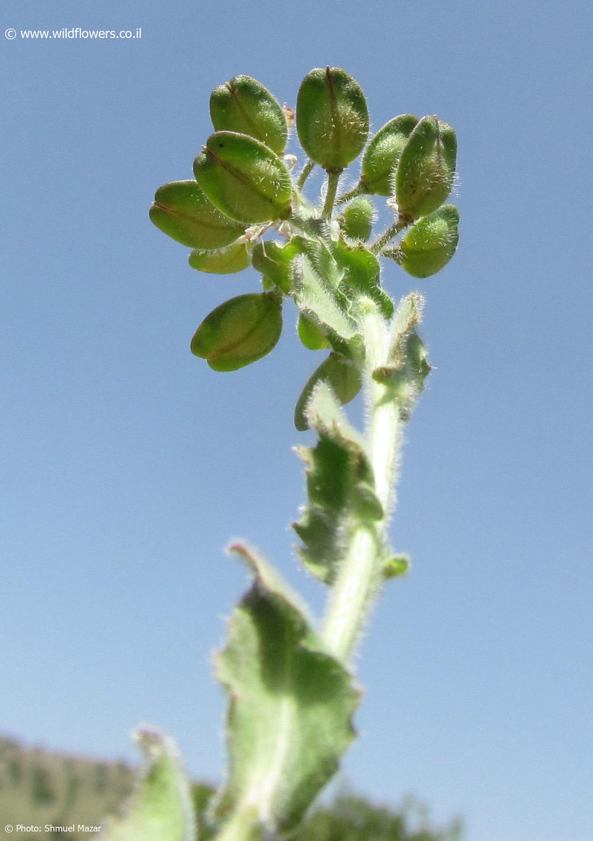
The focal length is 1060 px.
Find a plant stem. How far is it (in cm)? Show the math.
Pixel: (367, 532)
Opposite edges: (347, 658), (382, 318)
Apparent span = sqrt((382 - 347)**2 + (658 - 318)**2) = 342 px
Actual span ~ 1.6 cm
Distance = focal length * actual span / apparent span = 1060 * 1.6 / 342 = 5.0 cm
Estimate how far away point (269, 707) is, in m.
0.043
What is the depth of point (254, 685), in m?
0.043
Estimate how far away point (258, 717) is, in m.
0.042
